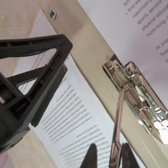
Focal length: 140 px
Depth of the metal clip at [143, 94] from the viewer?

130mm

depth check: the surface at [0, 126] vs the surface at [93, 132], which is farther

the surface at [93, 132]

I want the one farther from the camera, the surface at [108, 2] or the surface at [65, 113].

the surface at [65, 113]

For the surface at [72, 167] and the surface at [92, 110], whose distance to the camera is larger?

the surface at [72, 167]

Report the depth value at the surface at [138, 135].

153mm

